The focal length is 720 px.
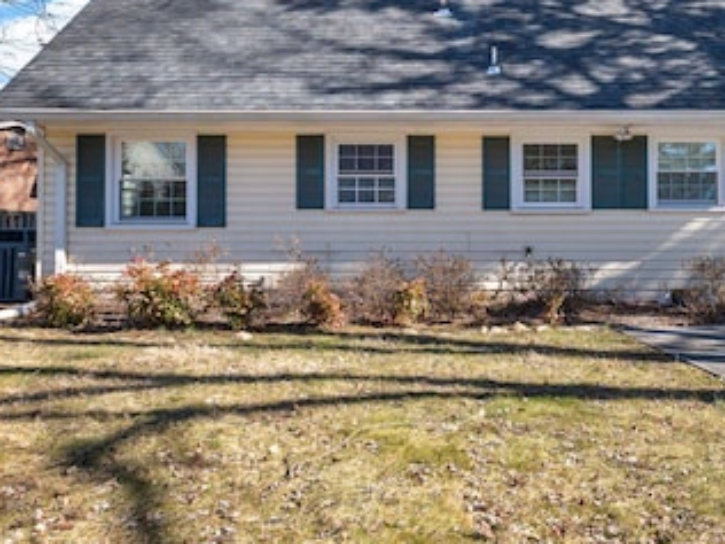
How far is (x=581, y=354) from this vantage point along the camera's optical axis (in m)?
7.08

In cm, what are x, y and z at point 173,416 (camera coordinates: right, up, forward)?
(-125, -98, 532)

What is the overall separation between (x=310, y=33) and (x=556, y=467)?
915cm

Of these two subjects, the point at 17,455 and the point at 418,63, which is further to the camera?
the point at 418,63

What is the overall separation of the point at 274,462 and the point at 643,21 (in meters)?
10.1

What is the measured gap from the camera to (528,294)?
32.8ft

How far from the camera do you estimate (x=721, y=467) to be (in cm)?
384

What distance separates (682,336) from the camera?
7.98 m

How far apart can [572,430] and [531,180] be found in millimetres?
6200

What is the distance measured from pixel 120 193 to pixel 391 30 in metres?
4.72

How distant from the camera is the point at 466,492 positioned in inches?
146

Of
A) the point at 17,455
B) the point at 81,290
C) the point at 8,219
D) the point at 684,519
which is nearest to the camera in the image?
the point at 684,519

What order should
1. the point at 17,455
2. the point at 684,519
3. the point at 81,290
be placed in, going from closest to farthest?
the point at 684,519 → the point at 17,455 → the point at 81,290

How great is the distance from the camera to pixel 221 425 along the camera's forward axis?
506cm

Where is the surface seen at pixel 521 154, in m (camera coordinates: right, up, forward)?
(2.32, 1.70, 10.21)

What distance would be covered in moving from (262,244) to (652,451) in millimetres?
7402

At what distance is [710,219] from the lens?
384 inches

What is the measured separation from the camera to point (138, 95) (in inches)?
410

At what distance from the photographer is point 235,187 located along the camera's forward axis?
1076 centimetres

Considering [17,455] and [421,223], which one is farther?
[421,223]

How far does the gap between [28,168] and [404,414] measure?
26940 millimetres

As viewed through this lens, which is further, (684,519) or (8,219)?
(8,219)

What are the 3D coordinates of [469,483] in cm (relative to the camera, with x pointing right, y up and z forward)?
(57, -111, 383)
